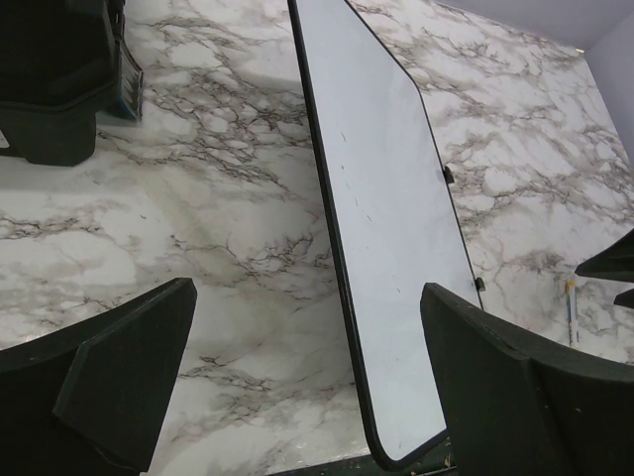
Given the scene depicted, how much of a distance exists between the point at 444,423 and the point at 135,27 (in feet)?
1.69

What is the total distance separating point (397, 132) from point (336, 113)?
0.432 ft

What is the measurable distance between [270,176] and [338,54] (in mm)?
157

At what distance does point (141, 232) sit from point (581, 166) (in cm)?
74.2

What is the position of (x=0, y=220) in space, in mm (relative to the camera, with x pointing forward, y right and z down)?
(329, -273, -19)

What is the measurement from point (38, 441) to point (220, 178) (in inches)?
14.56

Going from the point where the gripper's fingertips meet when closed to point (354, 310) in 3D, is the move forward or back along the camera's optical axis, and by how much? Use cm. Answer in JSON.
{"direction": "forward", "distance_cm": 7.6}

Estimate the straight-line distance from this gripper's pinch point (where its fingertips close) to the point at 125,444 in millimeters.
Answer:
75

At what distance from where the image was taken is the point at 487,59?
2.324ft

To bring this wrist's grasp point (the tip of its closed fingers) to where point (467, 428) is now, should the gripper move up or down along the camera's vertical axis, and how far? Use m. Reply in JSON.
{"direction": "down", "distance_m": 0.030}

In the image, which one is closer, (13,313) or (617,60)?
(13,313)

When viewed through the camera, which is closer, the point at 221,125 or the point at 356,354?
the point at 356,354

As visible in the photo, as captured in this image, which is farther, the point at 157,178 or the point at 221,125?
the point at 221,125

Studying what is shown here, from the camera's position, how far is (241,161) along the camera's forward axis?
0.44 m

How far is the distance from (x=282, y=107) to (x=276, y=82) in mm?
38

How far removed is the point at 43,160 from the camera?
0.35 metres

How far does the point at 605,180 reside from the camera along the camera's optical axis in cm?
71.5

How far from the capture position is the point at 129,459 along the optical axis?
101mm

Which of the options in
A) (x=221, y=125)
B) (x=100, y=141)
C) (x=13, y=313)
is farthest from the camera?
(x=221, y=125)

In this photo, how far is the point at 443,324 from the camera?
0.12m

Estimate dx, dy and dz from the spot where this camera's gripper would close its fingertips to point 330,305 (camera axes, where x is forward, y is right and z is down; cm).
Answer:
(26.7, 1.8, 4.9)

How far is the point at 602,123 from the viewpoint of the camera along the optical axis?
789 mm

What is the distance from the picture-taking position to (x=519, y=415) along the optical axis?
74 mm

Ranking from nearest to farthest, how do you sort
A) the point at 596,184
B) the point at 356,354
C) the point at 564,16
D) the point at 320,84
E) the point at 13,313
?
the point at 356,354
the point at 320,84
the point at 13,313
the point at 596,184
the point at 564,16

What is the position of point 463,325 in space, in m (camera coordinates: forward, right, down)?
(0.104, 0.039, 0.022)

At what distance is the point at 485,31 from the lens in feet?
2.44

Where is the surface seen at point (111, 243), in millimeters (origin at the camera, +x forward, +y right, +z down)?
(356, -192, 1)
